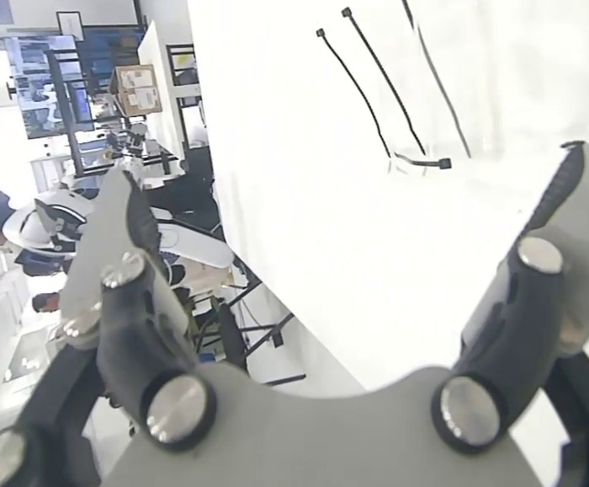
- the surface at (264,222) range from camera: 60.0 cm.
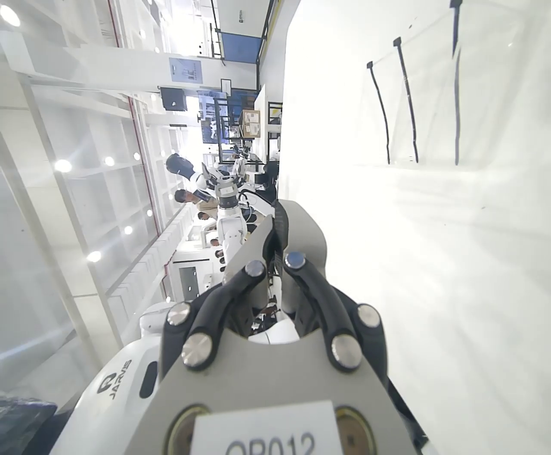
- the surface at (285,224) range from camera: 10.7 cm.
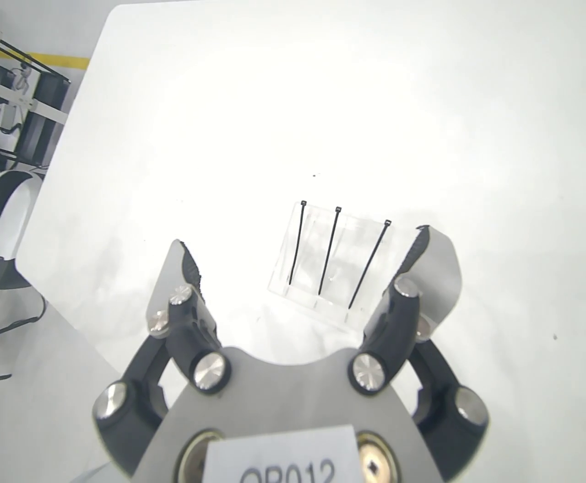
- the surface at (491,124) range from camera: 18.1 cm.
